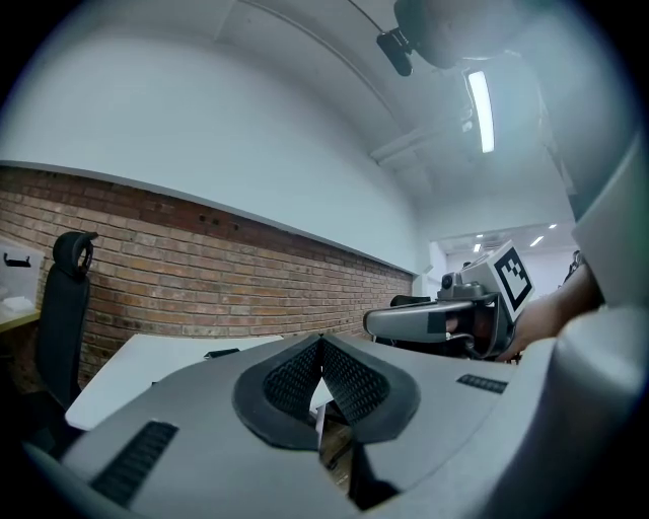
As for point [423, 276] and point [269, 256], the farther away is point [423, 276].
Looking through the camera, point [371, 247] is about 149 cm away.
The z-distance from the camera to point [334, 194] is 117 cm.
